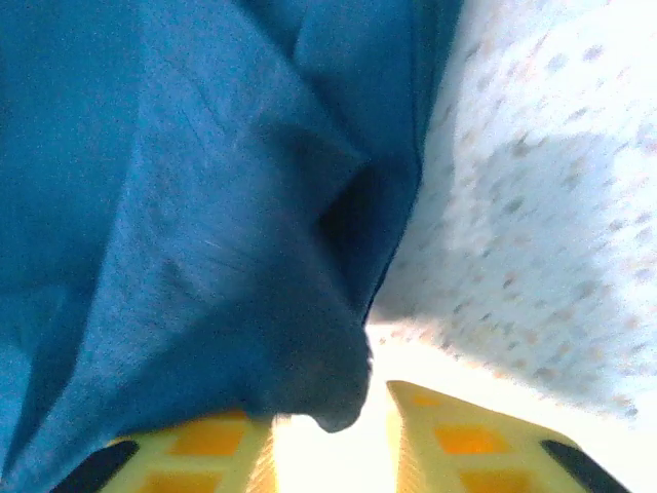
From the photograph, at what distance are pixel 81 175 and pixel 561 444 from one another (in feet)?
0.54

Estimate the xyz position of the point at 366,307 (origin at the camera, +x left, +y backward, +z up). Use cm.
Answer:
(-0.9, -10.1, -1.4)

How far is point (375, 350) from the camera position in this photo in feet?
0.37

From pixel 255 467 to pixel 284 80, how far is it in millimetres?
69

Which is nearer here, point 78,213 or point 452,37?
point 452,37

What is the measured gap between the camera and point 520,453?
0.195 feet

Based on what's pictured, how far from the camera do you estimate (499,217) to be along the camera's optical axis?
0.307 feet

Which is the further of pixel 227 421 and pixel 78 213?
pixel 78 213

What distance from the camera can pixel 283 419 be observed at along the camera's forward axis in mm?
86

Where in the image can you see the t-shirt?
[185,205]

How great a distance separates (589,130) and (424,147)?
3.4 cm

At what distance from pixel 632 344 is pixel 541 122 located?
0.170 ft

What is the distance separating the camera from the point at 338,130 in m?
0.08

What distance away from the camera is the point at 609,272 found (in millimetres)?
86

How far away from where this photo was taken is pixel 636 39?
0.08 meters

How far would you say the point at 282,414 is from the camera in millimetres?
83

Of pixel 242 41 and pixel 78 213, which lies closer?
pixel 242 41

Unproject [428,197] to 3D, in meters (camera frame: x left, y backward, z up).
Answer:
(-0.024, -0.100, 0.013)
